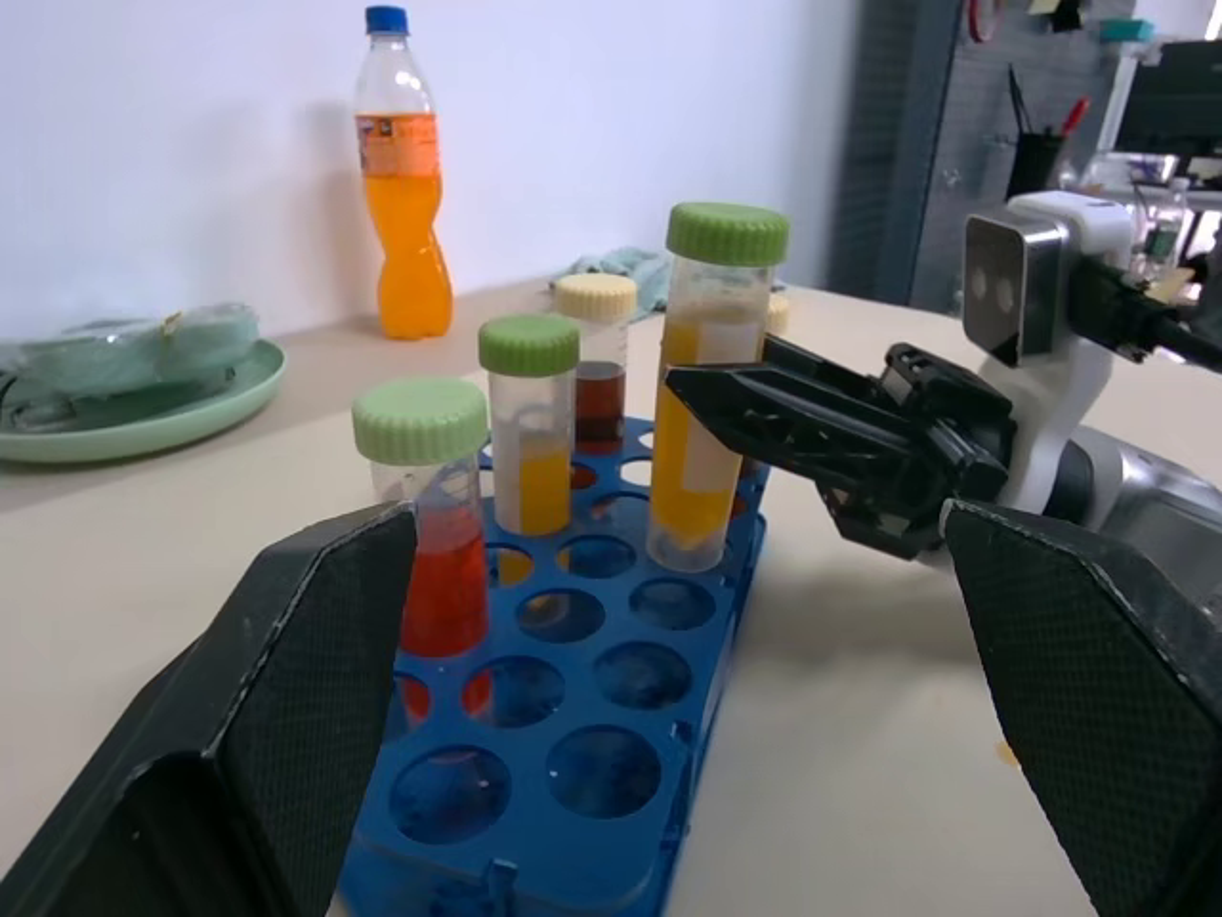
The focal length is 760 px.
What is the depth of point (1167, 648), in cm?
6.2
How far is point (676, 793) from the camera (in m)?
0.173
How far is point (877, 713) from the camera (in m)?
0.247
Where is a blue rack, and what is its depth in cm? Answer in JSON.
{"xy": [541, 803], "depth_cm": 16.3}
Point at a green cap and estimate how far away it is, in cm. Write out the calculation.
Position in the image: (715, 234)
Opposite edges: (668, 227), (788, 242)
Span in the image = √((788 − 668)² + (242 − 227)²) = 121 px
True span ≈ 3.3 cm
Distance = focal length × true span ÷ span in the image = 760 × 3.3 ÷ 121 = 20.7 cm
